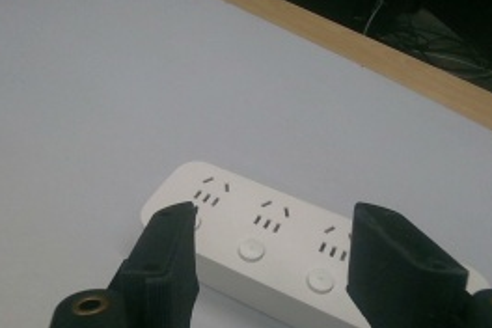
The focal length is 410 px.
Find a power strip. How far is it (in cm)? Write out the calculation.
Pixel: (271, 241)
Opposite edges: (258, 308), (308, 204)
Apparent span = √((308 − 258)² + (308 − 204)²) = 115 px
Physical span ≈ 7.1 cm
Distance from the camera = focal length × physical span / apparent span = 410 × 7.1 / 115 = 25.3 cm
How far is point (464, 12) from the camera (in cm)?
139.7
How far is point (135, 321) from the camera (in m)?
0.073
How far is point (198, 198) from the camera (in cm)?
25.3
